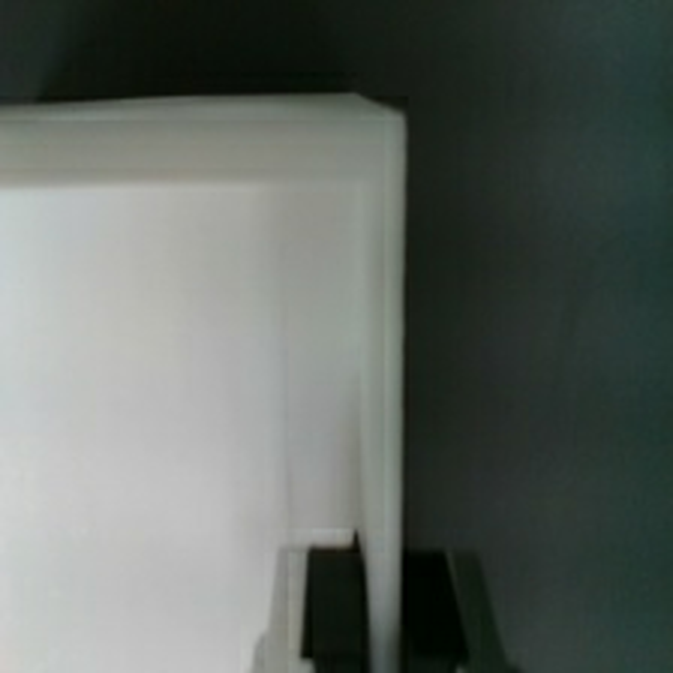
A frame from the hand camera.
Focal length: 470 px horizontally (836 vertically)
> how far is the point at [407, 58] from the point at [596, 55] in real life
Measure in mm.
That's roughly 69 mm.
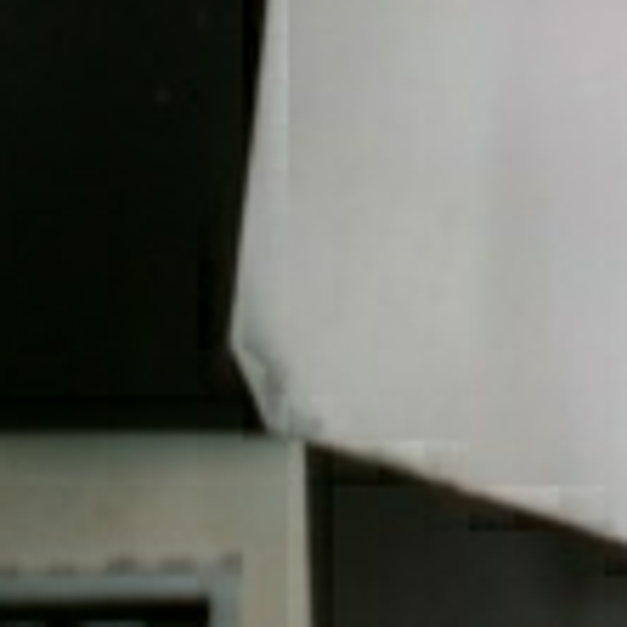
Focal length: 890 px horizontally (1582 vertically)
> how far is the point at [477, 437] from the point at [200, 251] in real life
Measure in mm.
That's roughly 30 mm.
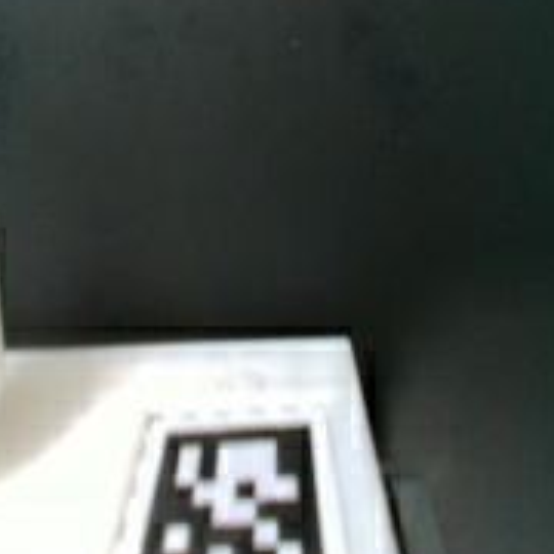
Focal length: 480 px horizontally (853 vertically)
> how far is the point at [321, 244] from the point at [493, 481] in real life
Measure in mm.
That's roughly 43 mm.
